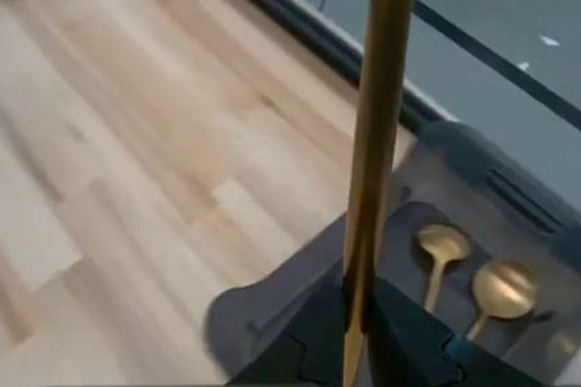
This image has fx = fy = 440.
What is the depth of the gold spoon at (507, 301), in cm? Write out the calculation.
Actual size ≈ 3.6 cm
Endpoints: (476, 298), (534, 305)
Apparent size = √((534 - 476)² + (305 - 298)²) = 58 px
Distance = focal length · actual size / apparent size = 440 · 3.6 / 58 = 27.3 cm
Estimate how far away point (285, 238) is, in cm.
32.0
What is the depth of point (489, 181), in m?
0.271
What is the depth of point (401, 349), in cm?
7.4
